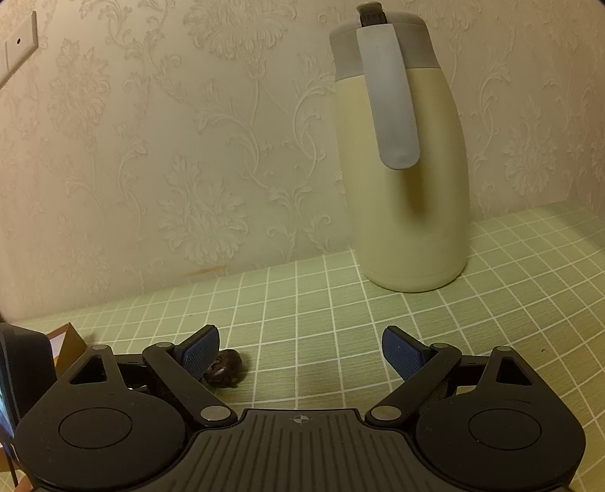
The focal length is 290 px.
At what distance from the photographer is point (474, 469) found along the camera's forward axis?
0.034 meters

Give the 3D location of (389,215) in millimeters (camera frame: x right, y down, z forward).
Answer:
(77, -27, 250)

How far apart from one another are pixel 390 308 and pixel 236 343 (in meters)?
0.163

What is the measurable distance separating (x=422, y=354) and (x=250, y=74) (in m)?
0.343

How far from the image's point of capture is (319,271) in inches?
14.33

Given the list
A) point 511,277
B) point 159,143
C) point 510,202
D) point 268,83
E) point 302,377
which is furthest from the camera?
point 510,202

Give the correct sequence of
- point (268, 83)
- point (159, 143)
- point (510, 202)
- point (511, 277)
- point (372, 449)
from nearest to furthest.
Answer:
point (372, 449)
point (511, 277)
point (268, 83)
point (159, 143)
point (510, 202)

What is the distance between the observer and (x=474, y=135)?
13.29 inches

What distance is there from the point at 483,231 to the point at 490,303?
0.148 meters

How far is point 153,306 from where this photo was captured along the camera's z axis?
0.383 m

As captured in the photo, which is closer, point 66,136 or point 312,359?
point 312,359

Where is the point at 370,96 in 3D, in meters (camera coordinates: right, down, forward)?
(0.044, -0.099, 0.170)

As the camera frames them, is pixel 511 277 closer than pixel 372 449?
No

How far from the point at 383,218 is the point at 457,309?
11.5cm

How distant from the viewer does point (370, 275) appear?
311mm

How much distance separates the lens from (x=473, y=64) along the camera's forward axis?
0.289 meters

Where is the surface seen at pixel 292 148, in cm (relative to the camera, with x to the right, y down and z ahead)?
(-1.3, -12.2, 35.2)

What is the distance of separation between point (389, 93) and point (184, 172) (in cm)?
29.0

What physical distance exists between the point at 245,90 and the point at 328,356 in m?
0.311

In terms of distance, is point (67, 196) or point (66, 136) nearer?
point (66, 136)

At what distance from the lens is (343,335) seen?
0.861 ft

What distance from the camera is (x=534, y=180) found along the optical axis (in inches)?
14.26

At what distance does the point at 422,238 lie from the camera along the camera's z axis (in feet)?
0.819
